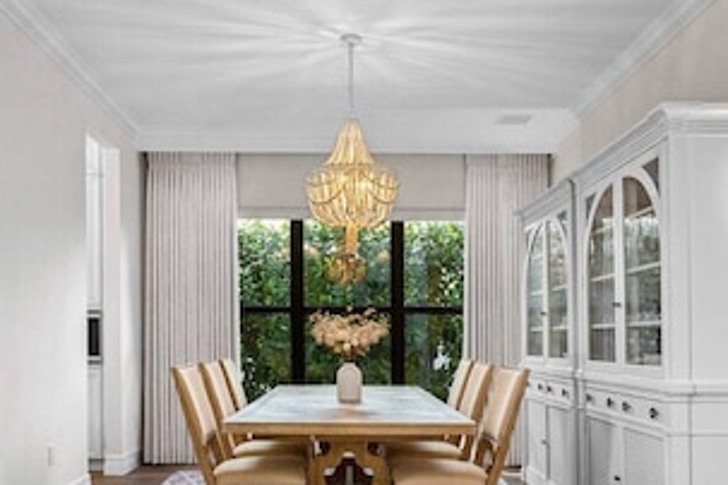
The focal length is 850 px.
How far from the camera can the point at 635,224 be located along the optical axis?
3887 mm

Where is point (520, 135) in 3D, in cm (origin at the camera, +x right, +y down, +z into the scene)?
(125, -83, 696)

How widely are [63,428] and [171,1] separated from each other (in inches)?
97.5

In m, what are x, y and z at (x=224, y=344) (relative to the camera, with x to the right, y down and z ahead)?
(-1.16, 0.86, 7.07)

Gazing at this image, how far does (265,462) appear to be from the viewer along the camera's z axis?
148 inches

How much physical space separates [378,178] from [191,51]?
4.28ft

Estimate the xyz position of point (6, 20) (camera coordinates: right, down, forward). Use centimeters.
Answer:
(-174, -106, 432)

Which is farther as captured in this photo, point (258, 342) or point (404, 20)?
point (258, 342)

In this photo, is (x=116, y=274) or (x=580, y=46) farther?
(x=116, y=274)

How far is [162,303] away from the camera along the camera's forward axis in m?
7.07

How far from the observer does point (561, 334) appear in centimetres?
510

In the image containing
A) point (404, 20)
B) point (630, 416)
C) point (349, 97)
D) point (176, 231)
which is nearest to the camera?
point (630, 416)

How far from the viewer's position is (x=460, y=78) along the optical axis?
5.57 m

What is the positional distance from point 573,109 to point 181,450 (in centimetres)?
402

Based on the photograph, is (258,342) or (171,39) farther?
(258,342)

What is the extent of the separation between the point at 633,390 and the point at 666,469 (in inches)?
19.1

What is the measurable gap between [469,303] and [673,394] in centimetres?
386

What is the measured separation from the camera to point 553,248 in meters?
5.31

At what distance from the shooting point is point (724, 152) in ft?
11.4

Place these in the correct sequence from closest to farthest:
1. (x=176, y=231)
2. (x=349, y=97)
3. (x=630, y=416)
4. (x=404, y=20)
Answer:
(x=630, y=416) < (x=404, y=20) < (x=349, y=97) < (x=176, y=231)

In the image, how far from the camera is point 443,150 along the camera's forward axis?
726 centimetres

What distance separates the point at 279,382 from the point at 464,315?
66.5 inches

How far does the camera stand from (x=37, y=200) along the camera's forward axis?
466 cm
